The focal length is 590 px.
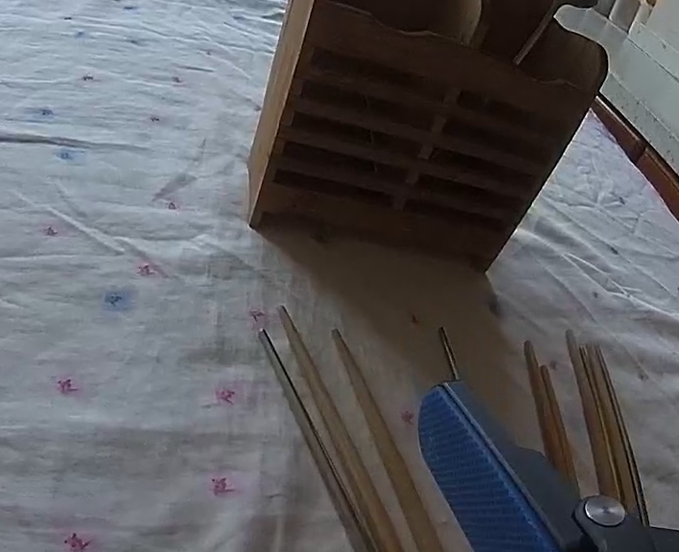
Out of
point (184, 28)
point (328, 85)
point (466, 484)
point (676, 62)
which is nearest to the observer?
point (466, 484)

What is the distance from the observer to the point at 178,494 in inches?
7.24

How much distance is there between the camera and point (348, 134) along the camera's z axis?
0.872 feet

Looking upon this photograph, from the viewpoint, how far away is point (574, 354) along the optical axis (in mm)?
316

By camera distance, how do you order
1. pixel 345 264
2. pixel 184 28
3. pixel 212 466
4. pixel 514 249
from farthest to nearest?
pixel 184 28, pixel 514 249, pixel 345 264, pixel 212 466

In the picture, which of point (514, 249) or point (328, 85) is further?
point (514, 249)

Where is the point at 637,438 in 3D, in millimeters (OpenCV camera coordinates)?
(169, 90, 290)

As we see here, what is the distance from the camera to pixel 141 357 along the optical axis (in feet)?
0.705

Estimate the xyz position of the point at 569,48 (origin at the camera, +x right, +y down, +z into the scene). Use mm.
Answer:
(125, -111, 275)

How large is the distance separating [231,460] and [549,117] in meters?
0.208

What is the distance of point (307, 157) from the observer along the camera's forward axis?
271mm

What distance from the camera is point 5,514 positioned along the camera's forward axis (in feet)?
0.500

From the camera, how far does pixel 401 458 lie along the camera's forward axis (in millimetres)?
226

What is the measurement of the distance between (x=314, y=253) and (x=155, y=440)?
13.0 centimetres

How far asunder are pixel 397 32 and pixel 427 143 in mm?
58

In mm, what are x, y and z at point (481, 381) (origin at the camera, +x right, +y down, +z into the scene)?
(69, 50, 275)

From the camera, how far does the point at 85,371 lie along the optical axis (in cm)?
20.1

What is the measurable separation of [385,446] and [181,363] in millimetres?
86

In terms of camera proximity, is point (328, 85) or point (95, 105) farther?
point (95, 105)

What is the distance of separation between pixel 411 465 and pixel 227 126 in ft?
0.741

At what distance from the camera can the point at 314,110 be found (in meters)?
0.252

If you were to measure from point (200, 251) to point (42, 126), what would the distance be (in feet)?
0.398

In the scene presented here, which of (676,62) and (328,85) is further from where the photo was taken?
(676,62)
